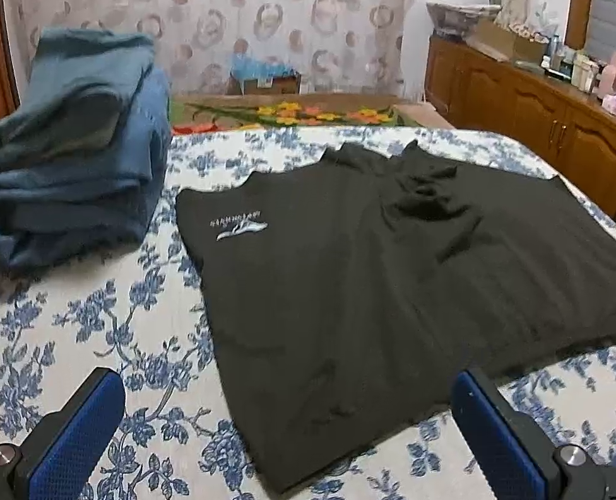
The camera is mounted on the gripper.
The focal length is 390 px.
The camera sees the point at <283, 182> at a depth of 35 centimetres.
The camera sees the point at <389, 363> at a depth of 20 centimetres.
The camera sees the point at <195, 36> at a depth of 172 centimetres.
The camera sees the point at <413, 131> at a depth of 49 centimetres.
The camera sees the point at <117, 145> at a depth of 24 centimetres.
The camera sees the point at <172, 38> at a depth of 169 centimetres.
The camera's distance to the point at <115, 37> comes out to 33 centimetres.
